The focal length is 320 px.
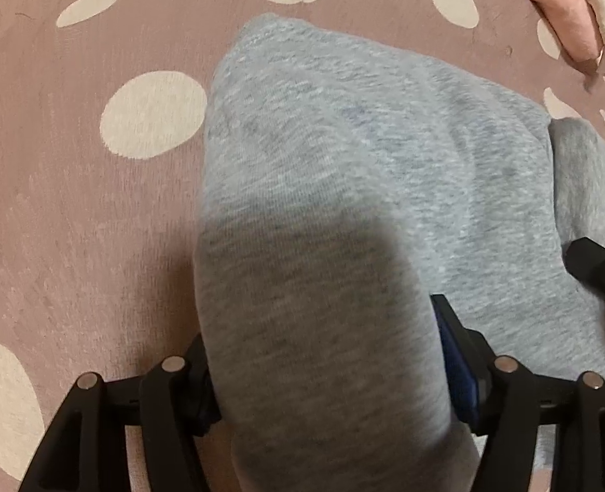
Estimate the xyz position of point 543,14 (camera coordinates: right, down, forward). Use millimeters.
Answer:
(351, -343, 276)

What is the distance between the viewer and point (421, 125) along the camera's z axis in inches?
4.78

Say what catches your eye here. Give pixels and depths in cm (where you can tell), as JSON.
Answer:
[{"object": "grey knit garment", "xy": [352, 193], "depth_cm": 9.1}, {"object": "spotted bedspread", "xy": [56, 218]}]

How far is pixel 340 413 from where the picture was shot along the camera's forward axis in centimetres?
7.0

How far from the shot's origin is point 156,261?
129 millimetres

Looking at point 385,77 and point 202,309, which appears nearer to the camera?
point 202,309

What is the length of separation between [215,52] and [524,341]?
0.783 feet

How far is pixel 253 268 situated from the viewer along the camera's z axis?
0.09m

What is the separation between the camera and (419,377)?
7.2 cm

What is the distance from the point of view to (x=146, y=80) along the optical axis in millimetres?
162

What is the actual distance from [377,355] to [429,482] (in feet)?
0.13

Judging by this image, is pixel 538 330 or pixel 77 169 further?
pixel 77 169

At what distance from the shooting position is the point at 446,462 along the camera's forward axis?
6.5cm

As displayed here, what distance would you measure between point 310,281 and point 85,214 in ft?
0.39

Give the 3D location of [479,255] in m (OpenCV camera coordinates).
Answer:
(0.071, 0.005, 0.116)

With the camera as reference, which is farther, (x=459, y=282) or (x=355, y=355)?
(x=459, y=282)

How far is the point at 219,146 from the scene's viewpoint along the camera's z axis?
0.350ft

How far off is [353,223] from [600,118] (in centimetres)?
48.8
